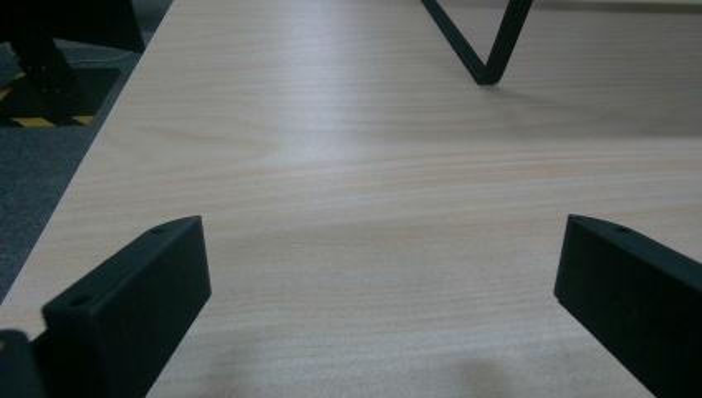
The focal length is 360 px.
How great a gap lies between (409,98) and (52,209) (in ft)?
3.433

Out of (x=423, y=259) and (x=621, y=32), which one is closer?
(x=423, y=259)

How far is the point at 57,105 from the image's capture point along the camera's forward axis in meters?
1.149

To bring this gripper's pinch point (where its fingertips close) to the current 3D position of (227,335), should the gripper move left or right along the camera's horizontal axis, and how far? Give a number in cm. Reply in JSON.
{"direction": "left", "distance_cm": 4.6}

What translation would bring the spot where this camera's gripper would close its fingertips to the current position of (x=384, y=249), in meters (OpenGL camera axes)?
(0.003, -0.011, -0.017)

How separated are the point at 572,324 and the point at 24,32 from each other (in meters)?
1.456

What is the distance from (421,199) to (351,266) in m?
0.043

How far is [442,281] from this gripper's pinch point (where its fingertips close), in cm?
3.2

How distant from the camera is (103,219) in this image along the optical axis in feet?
0.428

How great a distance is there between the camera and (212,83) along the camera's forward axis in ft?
0.638

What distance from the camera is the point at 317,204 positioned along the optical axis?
14.2 cm

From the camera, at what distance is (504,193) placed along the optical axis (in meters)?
0.154

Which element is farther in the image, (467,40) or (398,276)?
(467,40)

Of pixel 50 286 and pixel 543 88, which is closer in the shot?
pixel 50 286

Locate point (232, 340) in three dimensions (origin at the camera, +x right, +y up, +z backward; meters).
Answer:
(-0.035, -0.041, -0.105)

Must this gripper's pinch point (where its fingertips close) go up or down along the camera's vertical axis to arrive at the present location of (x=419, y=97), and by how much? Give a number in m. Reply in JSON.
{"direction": "up", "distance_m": 0.064}

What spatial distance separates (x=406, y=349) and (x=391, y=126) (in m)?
0.108

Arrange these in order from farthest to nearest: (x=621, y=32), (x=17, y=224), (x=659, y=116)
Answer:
1. (x=17, y=224)
2. (x=621, y=32)
3. (x=659, y=116)

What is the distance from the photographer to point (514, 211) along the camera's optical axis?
0.147 meters

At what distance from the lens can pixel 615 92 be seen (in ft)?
0.705

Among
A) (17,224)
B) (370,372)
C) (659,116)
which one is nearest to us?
(370,372)

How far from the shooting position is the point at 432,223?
14.0 cm

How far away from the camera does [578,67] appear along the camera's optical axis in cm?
23.3

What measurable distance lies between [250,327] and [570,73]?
23.9cm

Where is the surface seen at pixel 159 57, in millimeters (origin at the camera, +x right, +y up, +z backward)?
(-111, 83, -209)

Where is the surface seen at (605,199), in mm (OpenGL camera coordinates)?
(110, 0, -154)

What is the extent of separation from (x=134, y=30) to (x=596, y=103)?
1.303 m
